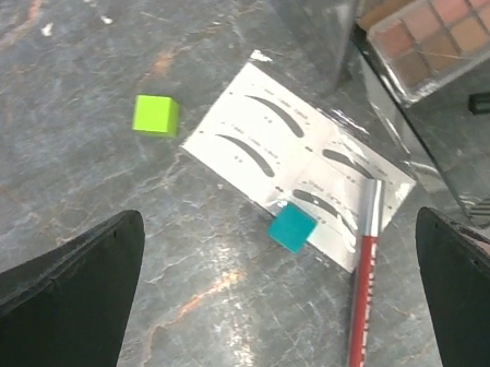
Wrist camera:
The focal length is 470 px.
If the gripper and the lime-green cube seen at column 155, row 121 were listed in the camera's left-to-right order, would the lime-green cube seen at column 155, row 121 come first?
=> yes
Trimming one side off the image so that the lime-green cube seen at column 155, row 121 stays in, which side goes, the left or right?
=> right
